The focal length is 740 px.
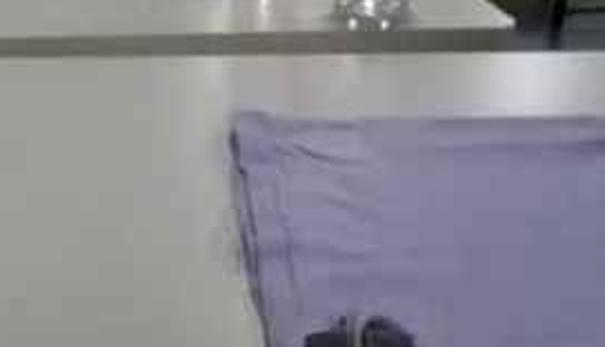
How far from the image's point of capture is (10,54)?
57.0 centimetres

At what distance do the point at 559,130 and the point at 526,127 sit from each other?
0.064ft

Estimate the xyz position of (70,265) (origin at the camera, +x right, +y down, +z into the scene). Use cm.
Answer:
(-9.8, 3.9, 31.2)

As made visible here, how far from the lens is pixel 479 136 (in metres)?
0.427

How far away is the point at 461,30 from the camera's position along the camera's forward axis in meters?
0.611

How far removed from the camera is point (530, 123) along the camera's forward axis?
44.5cm

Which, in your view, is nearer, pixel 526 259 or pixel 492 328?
pixel 492 328

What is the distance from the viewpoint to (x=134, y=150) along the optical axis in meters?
0.404

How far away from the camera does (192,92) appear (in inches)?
18.81

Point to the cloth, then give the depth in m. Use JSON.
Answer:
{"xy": [601, 225], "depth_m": 0.348}

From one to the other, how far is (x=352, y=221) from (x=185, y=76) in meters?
0.204

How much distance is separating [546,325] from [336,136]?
0.175 metres

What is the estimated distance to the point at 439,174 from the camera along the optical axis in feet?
1.276

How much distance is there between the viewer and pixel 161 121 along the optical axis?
436 mm

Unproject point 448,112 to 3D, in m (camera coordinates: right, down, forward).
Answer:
(0.092, -0.039, 0.461)

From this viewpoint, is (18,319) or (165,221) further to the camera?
(165,221)

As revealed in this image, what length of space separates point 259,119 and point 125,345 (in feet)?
0.614

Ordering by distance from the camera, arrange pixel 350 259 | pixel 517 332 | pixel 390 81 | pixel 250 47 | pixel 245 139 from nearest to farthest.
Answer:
pixel 517 332 < pixel 350 259 < pixel 245 139 < pixel 390 81 < pixel 250 47
